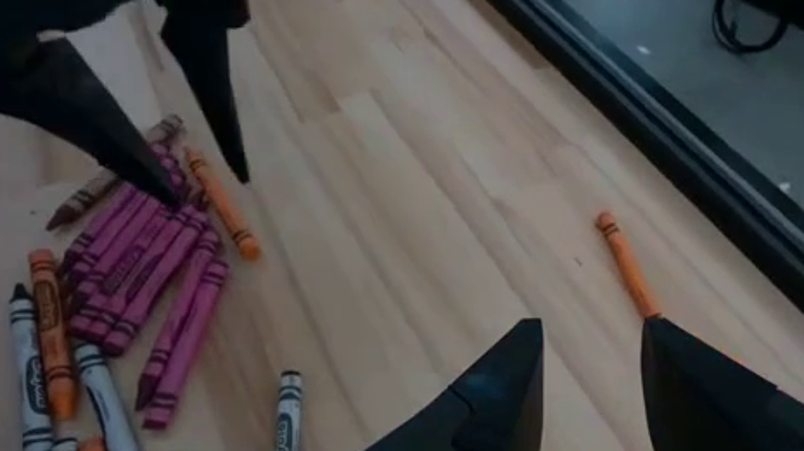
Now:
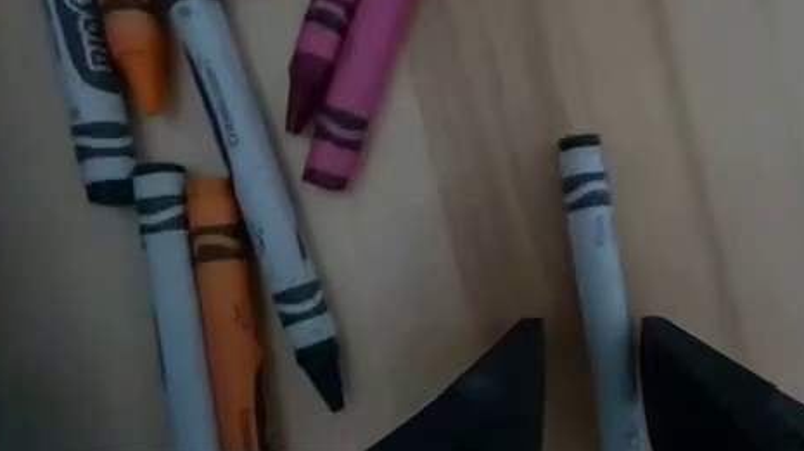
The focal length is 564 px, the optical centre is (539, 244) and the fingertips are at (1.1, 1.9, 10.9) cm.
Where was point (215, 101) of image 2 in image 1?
[99, 402]
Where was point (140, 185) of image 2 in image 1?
[55, 450]
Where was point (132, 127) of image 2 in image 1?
[53, 427]
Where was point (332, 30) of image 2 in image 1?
[160, 363]
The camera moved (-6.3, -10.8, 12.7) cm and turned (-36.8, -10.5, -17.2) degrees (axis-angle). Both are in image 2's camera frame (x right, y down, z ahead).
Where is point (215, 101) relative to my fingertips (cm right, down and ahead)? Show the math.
Same point in image 1: (99, 402)
Lens distortion: small
Corrected for the turn = (99, 402) rotated by (36.8, 10.5, 17.2) degrees = (242, -92)
Disparity in y = -92 − 101 = -193 px
Pixels from centre = -92 − 244 = -336 px
Depth = (focal length × move down − pixels from centre × move ahead) ÷ disparity = (564 × (-10.8) − (-336) × 12.7) ÷ (-193) = (-6091.2 − (-4267.2)) ÷ (-193) = -1824 ÷ (-193) = 9.5 cm
Right of the camera = (x − centre x) × depth ÷ focal length = (215 − 539) × 9.5 ÷ 564 = -5.5 cm
Down from the camera = (y − centre y) × depth ÷ focal length = (101 − 244) × 9.5 ÷ 564 = -2.4 cm
From the fingertips = (right, down, depth) − fingertips = (-5.5, -2.4, 9.5) − (1.1, 1.9, 10.9) = (-6.6, -4.3, -1.4) cm
Is that point where the fingertips would close? no
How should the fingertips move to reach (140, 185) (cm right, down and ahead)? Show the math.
Same point in image 1: (55, 450)
Lens distortion: small
Corrected for the turn = (55, 450) rotated by (36.8, 10.5, 17.2) degrees = (210, -53)
Disparity in y = -53 − 185 = -238 px
Pixels from centre = -53 − 244 = -297 px
Depth = (focal length × move down − pixels from centre × move ahead) ÷ disparity = (564 × (-10.8) − (-297) × 12.7) ÷ (-238) = (-6091.2 − (-3771.9)) ÷ (-238) = -2319.3 ÷ (-238) = 9.7 cm
Right of the camera = (x − centre x) × depth ÷ focal length = (140 − 539) × 9.7 ÷ 564 = -6.9 cm
Down from the camera = (y − centre y) × depth ÷ focal length = (185 − 244) × 9.7 ÷ 564 = -1.0 cm
From the fingertips = (right, down, depth) − fingertips = (-6.9, -1.0, 9.7) − (1.1, 1.9, 10.9) = (-8.0, -2.9, -1.2) cm
Is that point where the fingertips would close? no
